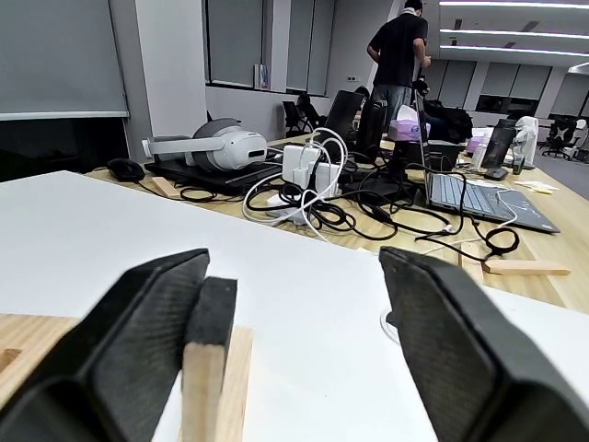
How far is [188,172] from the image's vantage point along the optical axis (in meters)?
0.623

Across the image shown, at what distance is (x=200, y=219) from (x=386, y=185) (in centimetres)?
45.3

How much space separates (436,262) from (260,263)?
287 mm

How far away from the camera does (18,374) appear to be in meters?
0.170

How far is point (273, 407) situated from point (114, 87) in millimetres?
1791

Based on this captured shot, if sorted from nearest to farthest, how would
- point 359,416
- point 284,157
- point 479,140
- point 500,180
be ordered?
point 359,416 → point 284,157 → point 500,180 → point 479,140

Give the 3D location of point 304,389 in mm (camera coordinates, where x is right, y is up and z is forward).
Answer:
(7, -111, 204)

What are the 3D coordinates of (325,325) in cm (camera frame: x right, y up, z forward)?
(2.9, -8.4, 26.4)

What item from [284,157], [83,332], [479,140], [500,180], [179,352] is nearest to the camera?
[83,332]

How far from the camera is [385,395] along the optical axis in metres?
0.205

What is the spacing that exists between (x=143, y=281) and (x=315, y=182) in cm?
48.6

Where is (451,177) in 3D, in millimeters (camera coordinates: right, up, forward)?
(470, 180, 838)

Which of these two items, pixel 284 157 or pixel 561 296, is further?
pixel 284 157

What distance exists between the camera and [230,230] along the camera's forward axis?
42.5 centimetres

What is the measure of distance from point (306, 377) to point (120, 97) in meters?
1.790

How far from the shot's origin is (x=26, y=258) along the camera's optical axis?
1.047 ft

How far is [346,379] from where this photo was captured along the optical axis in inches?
8.41

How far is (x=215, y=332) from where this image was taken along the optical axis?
0.071 meters

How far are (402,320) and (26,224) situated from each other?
0.511 m

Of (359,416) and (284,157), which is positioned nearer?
(359,416)

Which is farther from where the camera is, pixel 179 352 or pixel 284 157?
pixel 284 157

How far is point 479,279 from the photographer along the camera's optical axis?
0.360 m

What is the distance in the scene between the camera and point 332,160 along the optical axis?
0.575 m
